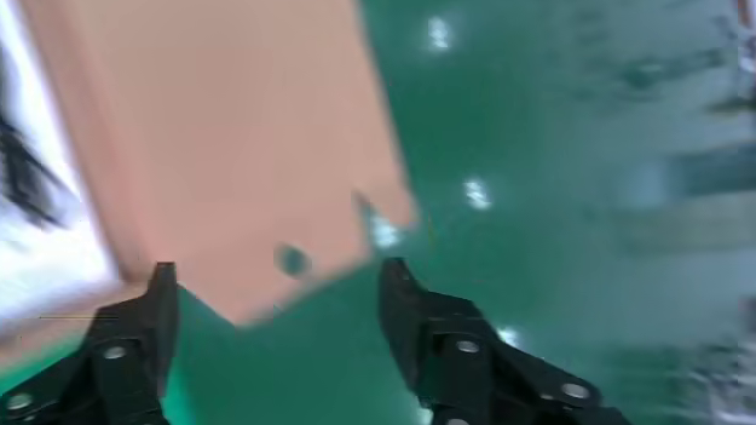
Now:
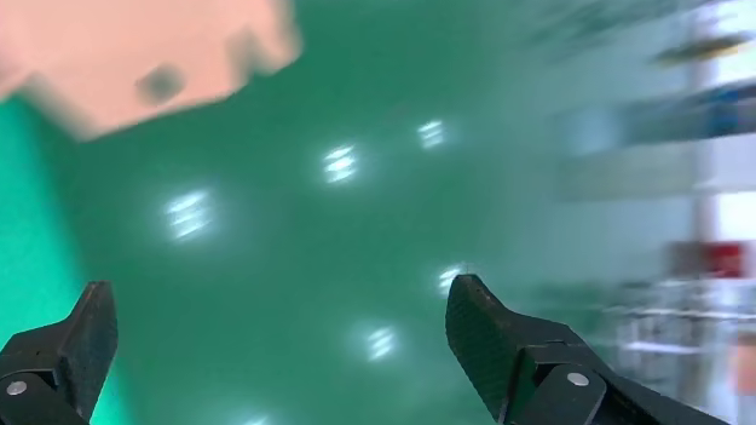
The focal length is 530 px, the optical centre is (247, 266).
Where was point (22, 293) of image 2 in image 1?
out of view
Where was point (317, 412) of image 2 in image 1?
out of view
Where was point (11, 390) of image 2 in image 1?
on the gripper
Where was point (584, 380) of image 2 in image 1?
on the gripper
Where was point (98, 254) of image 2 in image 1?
out of view
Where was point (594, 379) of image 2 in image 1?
on the gripper
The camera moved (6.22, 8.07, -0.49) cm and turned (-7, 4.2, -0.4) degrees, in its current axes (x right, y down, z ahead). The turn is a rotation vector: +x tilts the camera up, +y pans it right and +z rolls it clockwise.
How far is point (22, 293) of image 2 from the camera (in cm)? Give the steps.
In image 1: out of view, so can't triangulate
Depth by eye: about 36.1 cm
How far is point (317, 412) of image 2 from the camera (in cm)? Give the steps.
In image 1: out of view, so can't triangulate
Depth by eye: about 57.9 cm
